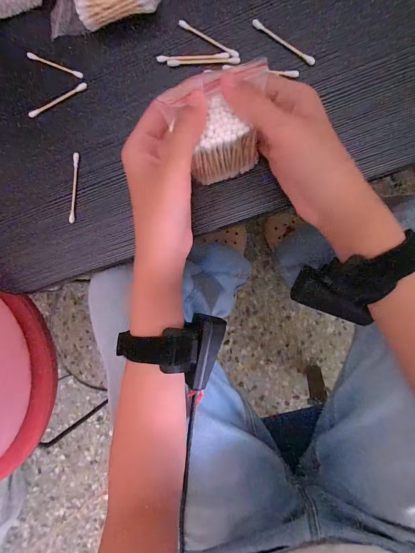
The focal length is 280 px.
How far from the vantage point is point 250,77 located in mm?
188

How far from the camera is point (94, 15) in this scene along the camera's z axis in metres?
0.26

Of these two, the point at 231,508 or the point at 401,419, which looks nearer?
the point at 401,419

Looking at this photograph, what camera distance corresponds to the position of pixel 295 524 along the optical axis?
0.950 feet

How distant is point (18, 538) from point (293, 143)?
120.3 cm

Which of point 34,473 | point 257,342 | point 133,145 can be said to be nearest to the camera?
point 133,145

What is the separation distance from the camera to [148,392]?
24.1 centimetres

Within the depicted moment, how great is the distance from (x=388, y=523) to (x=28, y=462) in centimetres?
90.9

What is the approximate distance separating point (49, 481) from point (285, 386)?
2.391ft

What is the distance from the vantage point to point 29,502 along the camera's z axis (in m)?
0.81

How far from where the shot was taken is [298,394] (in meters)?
0.70

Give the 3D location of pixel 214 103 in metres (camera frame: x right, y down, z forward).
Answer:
(0.005, -0.121, 0.198)

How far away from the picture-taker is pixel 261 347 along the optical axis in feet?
2.40

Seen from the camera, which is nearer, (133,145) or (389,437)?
(133,145)

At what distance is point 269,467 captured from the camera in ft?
1.09

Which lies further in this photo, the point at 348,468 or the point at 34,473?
the point at 34,473

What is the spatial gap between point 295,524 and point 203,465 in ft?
0.35

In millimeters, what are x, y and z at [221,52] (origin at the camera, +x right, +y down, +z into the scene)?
(13, -209, 264)

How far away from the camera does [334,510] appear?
1.002ft

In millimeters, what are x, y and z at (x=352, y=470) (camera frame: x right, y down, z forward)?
(156, 209, 304)

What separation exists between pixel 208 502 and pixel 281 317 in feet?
1.58

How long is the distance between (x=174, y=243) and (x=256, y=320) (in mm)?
562

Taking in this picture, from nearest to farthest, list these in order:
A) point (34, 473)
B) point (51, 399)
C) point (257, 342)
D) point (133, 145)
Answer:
point (133, 145) → point (51, 399) → point (257, 342) → point (34, 473)
